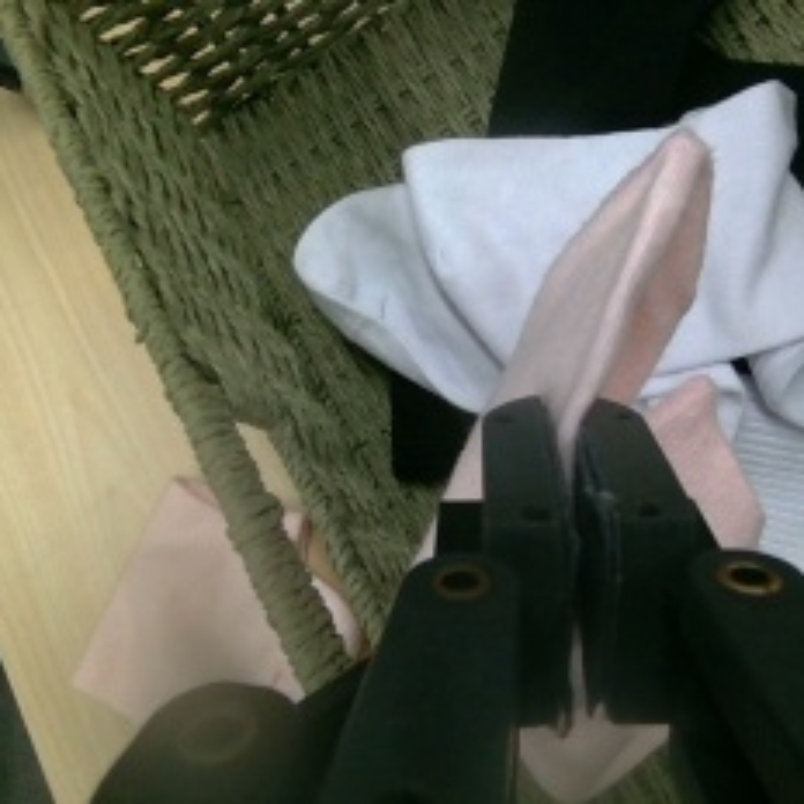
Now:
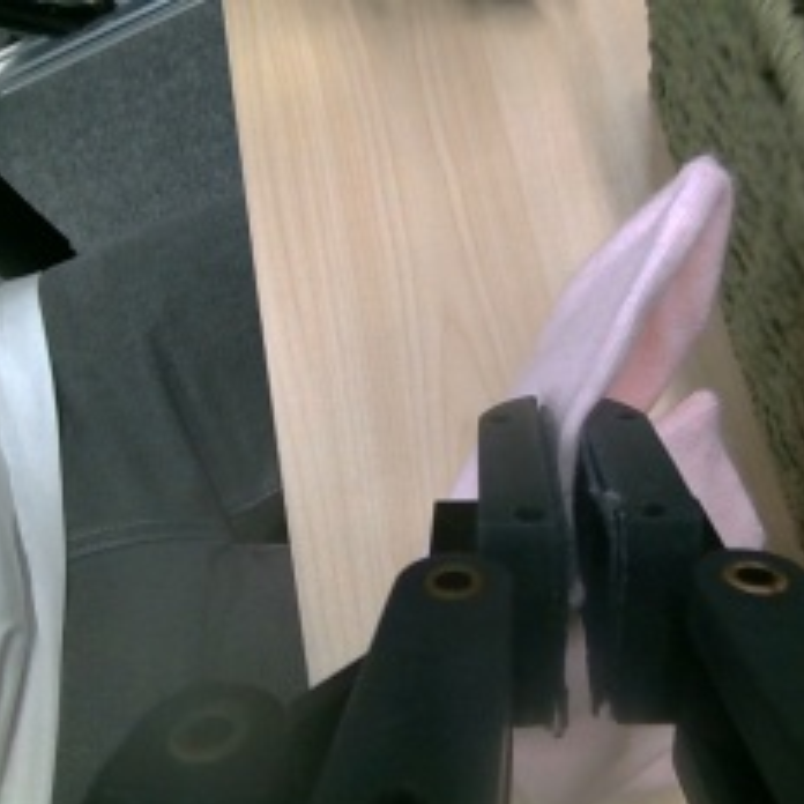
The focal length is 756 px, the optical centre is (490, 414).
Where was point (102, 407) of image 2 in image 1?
out of view
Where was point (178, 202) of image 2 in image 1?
out of view
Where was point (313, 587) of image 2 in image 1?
[19, 665]
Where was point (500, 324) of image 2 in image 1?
[120, 395]
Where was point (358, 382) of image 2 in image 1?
[16, 478]
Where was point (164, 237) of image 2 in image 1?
out of view
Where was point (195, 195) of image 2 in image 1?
out of view
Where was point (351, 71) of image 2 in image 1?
out of view
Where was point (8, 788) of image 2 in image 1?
out of view
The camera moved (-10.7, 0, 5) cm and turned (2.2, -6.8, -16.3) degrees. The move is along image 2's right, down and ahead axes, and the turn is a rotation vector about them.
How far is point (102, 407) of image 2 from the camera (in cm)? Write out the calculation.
Same point in image 1: out of view, so can't triangulate
Depth by eye ≈ 37.2 cm
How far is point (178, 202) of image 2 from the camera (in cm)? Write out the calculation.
Same point in image 1: out of view, so can't triangulate
Depth by eye ≈ 116.9 cm
